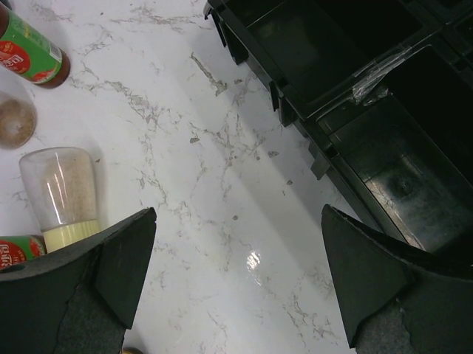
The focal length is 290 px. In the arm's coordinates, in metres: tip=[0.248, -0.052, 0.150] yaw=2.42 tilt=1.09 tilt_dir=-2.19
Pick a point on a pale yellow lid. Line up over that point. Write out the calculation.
Pale yellow lid: at (63, 236)
Going straight down, the gripper lands at: (267, 225)
Error right in the picture ~ -0.186 m
Error up in the picture ~ -0.010 m
Picture right, in the arm's axes = (cos(yaw), sin(yaw)) = (cos(2.42), sin(2.42)) = (-0.751, 0.661)
Picture up, in the arm's axes = (-sin(yaw), cos(yaw)) = (-0.661, -0.751)
Move = error right * picture right + error up * picture up = -0.186 * (-0.751, 0.661) + (-0.010) * (-0.661, -0.751) = (0.146, -0.115) m
Target = tip + move = (0.248, -0.052) + (0.146, -0.115) = (0.394, -0.167) m
Length of the move = sqrt(0.146**2 + (-0.115)**2) = 0.186 m
Already lined up (within 0.02 m)? 0.186 >= 0.02, so no
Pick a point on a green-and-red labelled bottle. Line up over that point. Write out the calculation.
Green-and-red labelled bottle: at (28, 54)
Going straight down, the gripper lands at: (267, 225)
Error right in the picture ~ -0.236 m
Error up in the picture ~ 0.176 m
Picture right, in the arm's axes = (cos(yaw), sin(yaw)) = (cos(2.42), sin(2.42)) = (-0.751, 0.661)
Picture up, in the arm's axes = (-sin(yaw), cos(yaw)) = (-0.661, -0.751)
Move = error right * picture right + error up * picture up = -0.236 * (-0.751, 0.661) + 0.176 * (-0.661, -0.751) = (0.061, -0.288) m
Target = tip + move = (0.248, -0.052) + (0.061, -0.288) = (0.309, -0.340) m
Length of the move = sqrt(0.061**2 + (-0.288)**2) = 0.294 m
Already lined up (within 0.02 m)? 0.294 >= 0.02, so no
